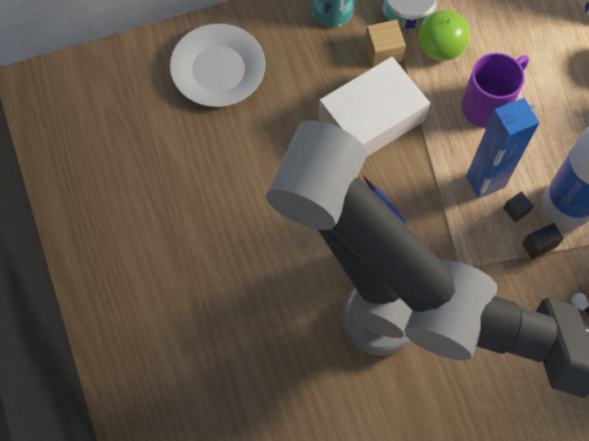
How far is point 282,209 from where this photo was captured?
41.00 inches

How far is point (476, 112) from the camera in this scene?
4.831 ft

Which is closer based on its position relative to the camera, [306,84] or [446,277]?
[446,277]

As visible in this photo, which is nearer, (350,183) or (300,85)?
(350,183)

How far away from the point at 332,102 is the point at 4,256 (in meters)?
0.579

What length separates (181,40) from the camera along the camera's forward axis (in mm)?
1534

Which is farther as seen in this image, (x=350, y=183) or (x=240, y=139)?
(x=240, y=139)

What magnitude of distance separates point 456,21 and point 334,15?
0.185 meters

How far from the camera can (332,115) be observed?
4.736 feet

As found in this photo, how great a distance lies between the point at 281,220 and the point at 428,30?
1.194ft

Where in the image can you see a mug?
[494, 82]

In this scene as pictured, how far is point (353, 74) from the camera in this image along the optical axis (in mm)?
1536

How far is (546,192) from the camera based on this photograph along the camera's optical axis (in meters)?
1.442

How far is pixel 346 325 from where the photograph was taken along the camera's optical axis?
135.7cm

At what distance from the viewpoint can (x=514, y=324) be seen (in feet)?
3.573

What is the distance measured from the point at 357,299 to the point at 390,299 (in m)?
0.046

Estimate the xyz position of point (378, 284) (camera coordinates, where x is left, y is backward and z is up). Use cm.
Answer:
(-10.1, -119.4, -7.7)

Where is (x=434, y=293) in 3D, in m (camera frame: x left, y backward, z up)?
(-0.150, -1.067, -0.078)
